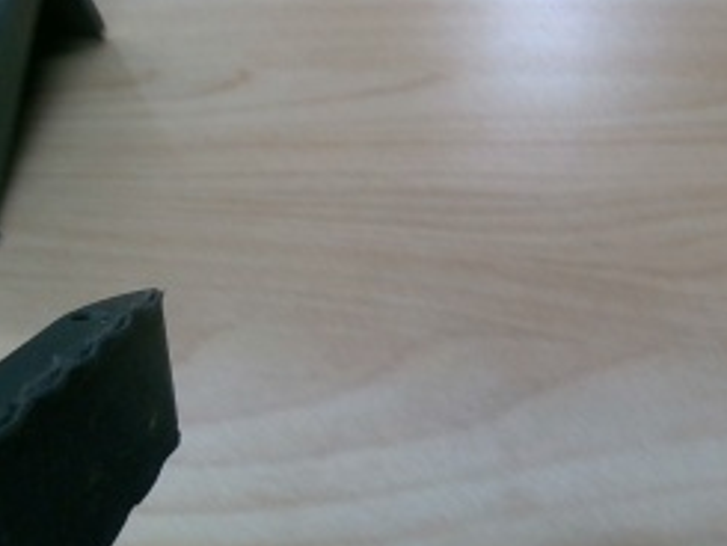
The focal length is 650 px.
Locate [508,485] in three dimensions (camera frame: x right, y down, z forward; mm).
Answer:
(32, 47, 140)

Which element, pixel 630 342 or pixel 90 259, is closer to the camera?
pixel 630 342

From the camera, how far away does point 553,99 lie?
0.200 metres

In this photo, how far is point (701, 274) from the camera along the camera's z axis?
6.29 inches

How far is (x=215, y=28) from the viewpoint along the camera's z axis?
0.800 ft

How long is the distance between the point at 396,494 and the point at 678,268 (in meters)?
0.093

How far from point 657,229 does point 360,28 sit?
0.128m

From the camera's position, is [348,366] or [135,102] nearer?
[348,366]

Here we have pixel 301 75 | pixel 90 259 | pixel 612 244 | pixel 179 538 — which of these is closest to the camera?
pixel 179 538

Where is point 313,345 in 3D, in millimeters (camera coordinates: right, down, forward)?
(-12, 18, 166)

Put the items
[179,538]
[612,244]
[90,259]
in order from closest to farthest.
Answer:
[179,538], [612,244], [90,259]

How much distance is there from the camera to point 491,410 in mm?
150

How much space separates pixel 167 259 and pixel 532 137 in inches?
4.44

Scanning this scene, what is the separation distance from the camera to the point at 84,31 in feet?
0.804

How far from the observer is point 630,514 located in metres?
0.133

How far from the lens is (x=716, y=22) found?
209 mm

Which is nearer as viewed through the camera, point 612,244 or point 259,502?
point 259,502

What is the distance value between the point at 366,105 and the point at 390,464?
117 millimetres

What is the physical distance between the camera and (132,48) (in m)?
0.243

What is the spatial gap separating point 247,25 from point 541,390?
0.173m

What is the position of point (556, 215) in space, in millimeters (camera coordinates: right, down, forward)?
(54, -16, 176)

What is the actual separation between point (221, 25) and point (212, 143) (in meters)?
0.061

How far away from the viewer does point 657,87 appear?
0.197 m
